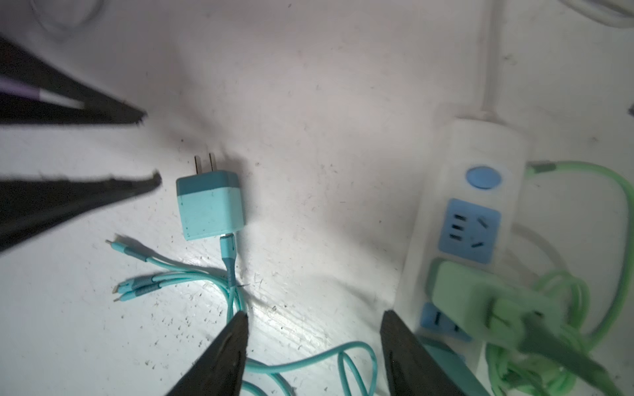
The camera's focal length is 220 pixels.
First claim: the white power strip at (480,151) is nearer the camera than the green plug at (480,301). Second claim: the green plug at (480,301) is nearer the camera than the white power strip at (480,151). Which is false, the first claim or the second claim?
The first claim
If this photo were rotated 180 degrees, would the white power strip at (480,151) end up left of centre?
Yes
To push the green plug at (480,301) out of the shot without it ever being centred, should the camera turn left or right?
Left
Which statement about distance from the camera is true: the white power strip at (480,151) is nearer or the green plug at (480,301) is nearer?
The green plug is nearer
